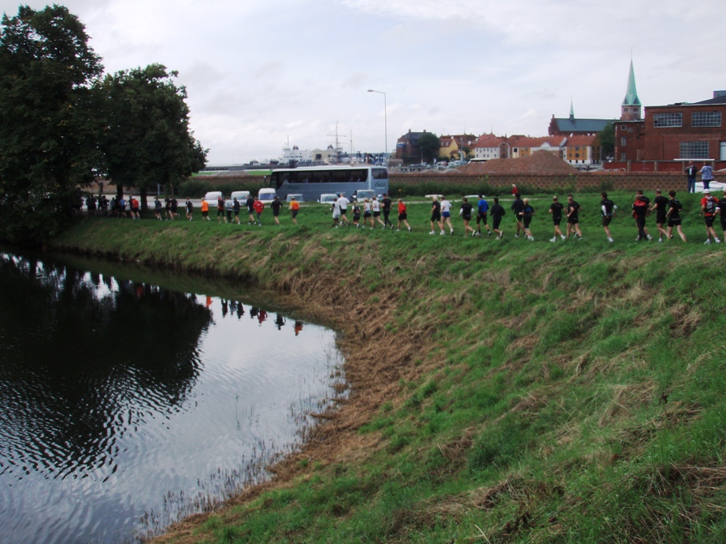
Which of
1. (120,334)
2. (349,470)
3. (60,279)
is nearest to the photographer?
(349,470)

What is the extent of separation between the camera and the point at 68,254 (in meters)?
42.4

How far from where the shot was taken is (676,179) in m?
35.2

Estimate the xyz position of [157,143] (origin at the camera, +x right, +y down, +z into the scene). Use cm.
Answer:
(-1370, -857, 4281)

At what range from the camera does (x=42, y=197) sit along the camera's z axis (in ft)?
136

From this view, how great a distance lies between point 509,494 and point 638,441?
1.64m

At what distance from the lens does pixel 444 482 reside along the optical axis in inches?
364

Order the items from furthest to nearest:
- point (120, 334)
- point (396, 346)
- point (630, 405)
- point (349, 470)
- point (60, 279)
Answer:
1. point (60, 279)
2. point (120, 334)
3. point (396, 346)
4. point (349, 470)
5. point (630, 405)

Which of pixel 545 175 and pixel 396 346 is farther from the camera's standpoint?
pixel 545 175

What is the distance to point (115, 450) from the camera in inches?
513

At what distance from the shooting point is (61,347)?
2017cm

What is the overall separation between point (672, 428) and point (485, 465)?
114 inches

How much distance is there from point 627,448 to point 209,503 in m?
6.89

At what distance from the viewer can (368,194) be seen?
4772cm

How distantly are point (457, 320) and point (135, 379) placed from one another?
8957mm

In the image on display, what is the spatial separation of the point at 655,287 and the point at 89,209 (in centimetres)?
4282

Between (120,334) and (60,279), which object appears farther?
(60,279)

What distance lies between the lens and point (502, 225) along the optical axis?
27.3 m

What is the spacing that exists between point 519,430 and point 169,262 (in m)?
29.7

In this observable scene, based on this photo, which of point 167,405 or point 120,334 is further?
point 120,334

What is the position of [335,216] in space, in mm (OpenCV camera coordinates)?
(-1347, -2773, 31797)

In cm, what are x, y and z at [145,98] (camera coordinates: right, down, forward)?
(-1460, -1167, 4300)

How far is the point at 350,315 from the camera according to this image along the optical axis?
76.5 ft
